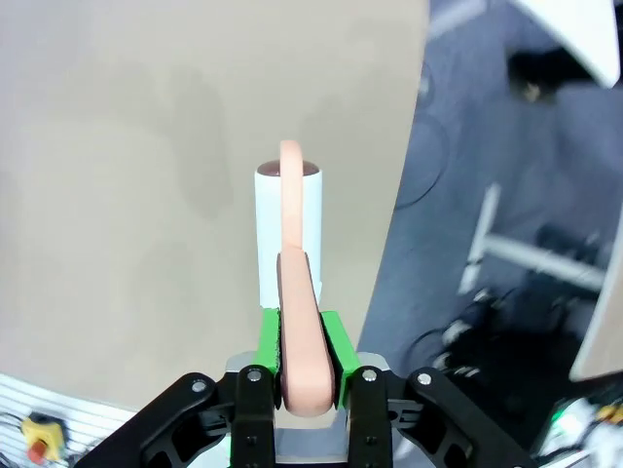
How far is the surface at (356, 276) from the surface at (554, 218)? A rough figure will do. about 1764 mm
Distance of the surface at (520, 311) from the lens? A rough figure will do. about 1673 mm
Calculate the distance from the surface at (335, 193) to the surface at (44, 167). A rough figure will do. about 337 mm
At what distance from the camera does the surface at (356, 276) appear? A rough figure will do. about 419 mm
